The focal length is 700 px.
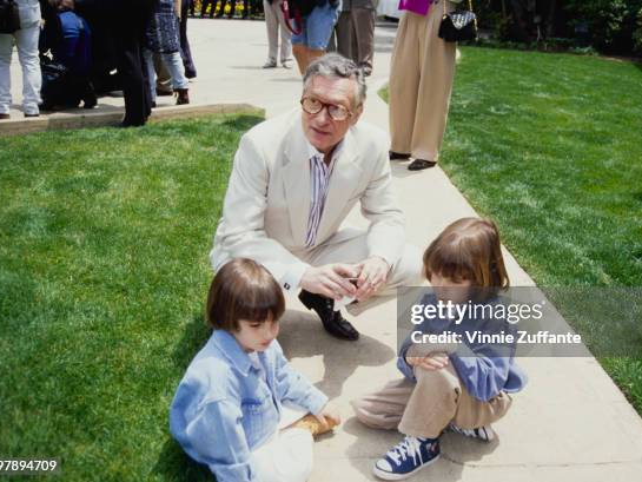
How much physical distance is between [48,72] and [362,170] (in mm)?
5004

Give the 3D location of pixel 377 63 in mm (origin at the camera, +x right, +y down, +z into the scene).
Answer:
(1020, -3206, 12571)

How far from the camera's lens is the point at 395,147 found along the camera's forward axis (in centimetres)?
599

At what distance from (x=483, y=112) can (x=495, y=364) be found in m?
6.25

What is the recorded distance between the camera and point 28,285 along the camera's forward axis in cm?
345

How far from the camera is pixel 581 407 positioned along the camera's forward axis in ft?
9.06

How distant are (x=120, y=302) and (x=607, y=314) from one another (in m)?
2.43

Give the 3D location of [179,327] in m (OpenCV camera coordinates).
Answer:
(-0.65, 0.40, 3.22)

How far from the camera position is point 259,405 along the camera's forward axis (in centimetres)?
234

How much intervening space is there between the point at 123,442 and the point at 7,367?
69 cm

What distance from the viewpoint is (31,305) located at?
3.27m

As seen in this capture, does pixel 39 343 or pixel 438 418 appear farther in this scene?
pixel 39 343

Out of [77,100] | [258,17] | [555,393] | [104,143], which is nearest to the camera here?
[555,393]

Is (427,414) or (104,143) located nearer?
(427,414)

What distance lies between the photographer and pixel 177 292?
355 cm

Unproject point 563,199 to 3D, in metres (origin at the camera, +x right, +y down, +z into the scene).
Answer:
(1.82, -0.31, 5.20)

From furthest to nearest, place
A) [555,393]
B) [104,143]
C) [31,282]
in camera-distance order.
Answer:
[104,143]
[31,282]
[555,393]

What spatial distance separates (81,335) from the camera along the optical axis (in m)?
3.07

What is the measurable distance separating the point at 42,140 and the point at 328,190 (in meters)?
3.78

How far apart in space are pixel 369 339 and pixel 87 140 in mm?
3756

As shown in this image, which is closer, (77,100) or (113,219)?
(113,219)

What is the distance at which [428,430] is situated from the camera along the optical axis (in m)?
2.36

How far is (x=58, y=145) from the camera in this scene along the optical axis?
5821mm
